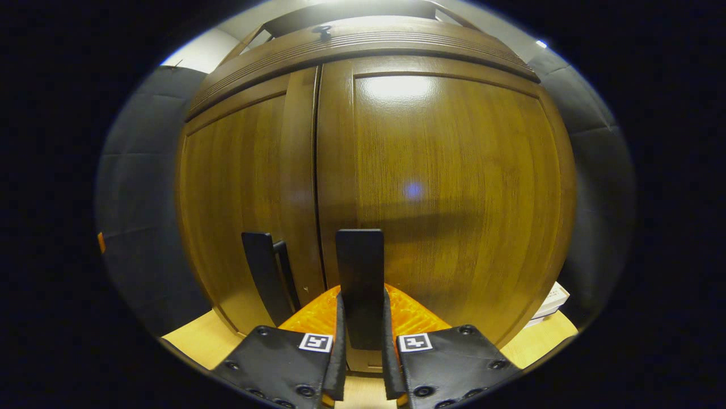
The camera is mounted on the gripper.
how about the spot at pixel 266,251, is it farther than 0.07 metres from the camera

yes

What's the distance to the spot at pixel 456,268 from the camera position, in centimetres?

14.8 centimetres

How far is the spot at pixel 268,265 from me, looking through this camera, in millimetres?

132 millimetres

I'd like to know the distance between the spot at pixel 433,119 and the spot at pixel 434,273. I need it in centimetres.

15.5 centimetres

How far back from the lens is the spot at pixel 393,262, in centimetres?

15.2 centimetres

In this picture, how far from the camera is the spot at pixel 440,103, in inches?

5.0 inches

